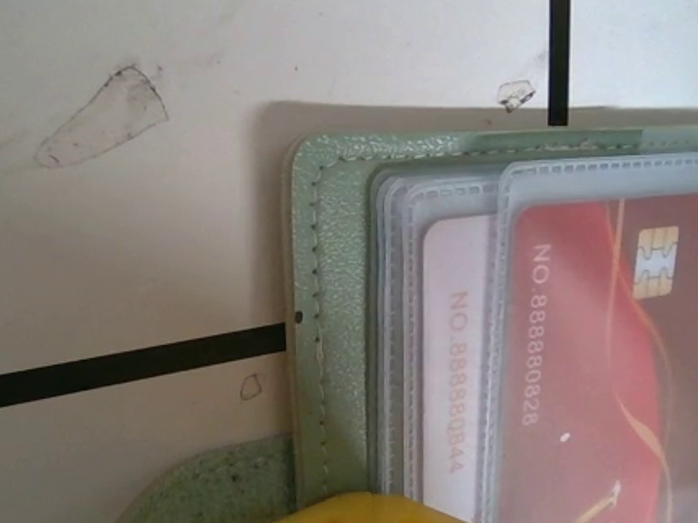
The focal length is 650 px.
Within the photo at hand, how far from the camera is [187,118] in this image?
0.254ft

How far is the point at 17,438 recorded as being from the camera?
76mm

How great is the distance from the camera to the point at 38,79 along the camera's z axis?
2.78 inches

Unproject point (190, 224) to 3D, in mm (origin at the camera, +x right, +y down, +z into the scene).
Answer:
(-19, -4, 79)

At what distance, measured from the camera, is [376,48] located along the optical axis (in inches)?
3.36

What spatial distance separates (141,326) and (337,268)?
0.025 meters

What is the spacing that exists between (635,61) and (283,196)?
62 mm

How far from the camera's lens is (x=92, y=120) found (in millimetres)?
73

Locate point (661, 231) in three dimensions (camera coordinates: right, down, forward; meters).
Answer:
(0.048, -0.005, 0.098)

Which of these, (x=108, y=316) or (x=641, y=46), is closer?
(x=108, y=316)

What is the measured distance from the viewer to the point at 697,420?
0.364 ft

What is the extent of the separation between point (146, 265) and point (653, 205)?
0.238ft

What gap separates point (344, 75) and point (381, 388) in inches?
1.63

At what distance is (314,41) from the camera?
0.082 meters

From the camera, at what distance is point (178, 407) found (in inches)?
3.26

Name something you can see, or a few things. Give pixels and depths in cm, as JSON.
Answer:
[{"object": "card holder", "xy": [324, 319], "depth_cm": 8.4}, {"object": "red card", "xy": [610, 384], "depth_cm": 9.9}, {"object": "pale pinkish card", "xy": [450, 368], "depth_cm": 8.8}]
